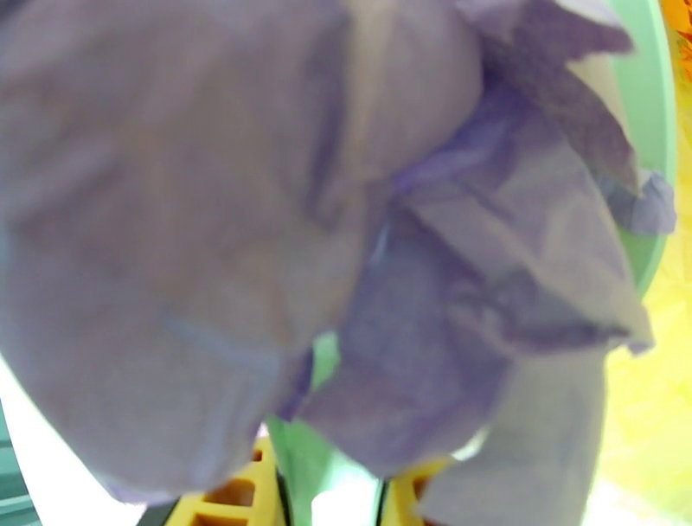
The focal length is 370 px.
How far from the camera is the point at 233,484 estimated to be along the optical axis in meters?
0.069

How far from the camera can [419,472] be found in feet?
0.230

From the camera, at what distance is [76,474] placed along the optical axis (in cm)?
33.2

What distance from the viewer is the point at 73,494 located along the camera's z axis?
0.319 metres

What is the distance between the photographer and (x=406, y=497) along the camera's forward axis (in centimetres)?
6.2
